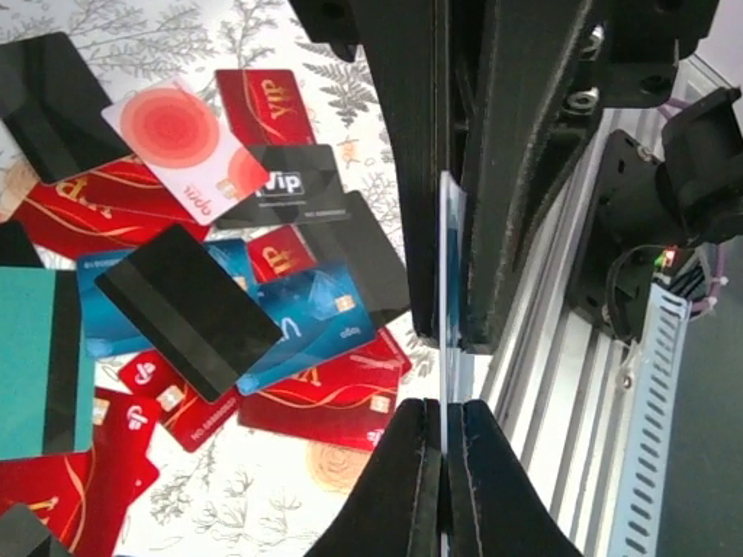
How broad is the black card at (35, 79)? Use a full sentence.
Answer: A grasp on the black card at (35, 79) requires a jaw opening of about 5.3 centimetres.
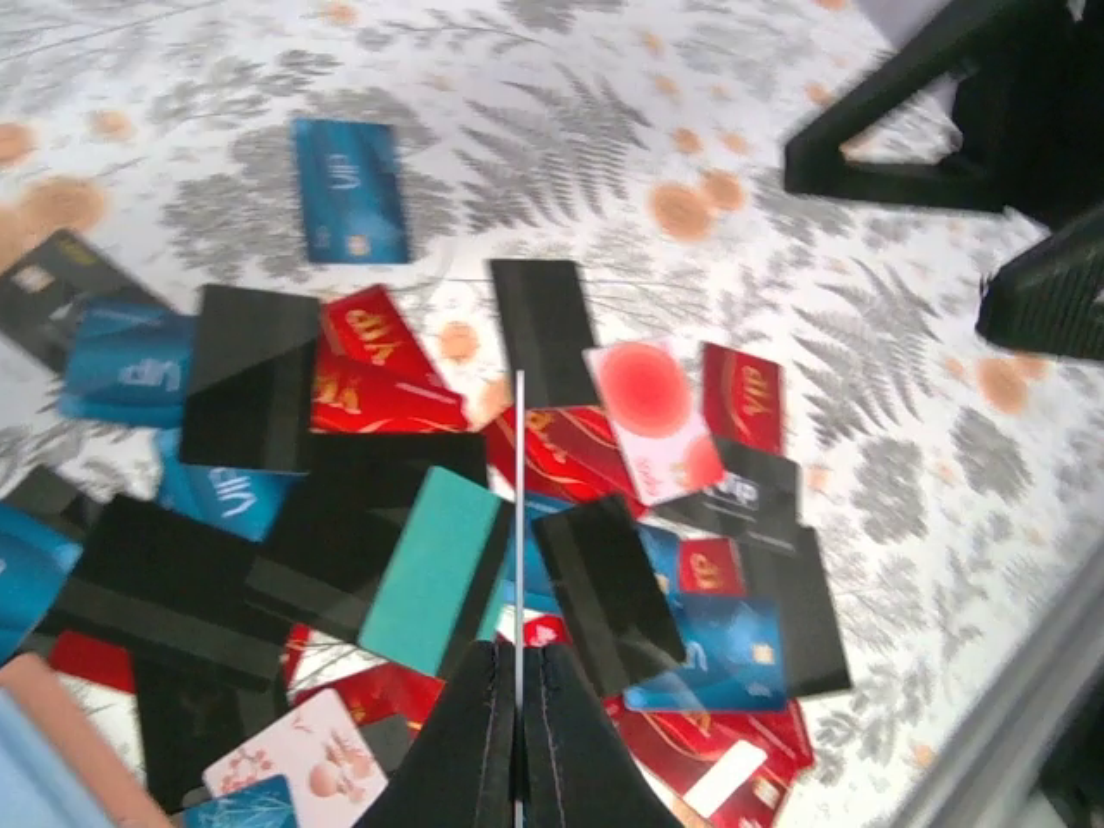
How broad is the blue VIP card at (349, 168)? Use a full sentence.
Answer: A grasp on the blue VIP card at (349, 168) requires a jaw opening of about 5.0 centimetres.
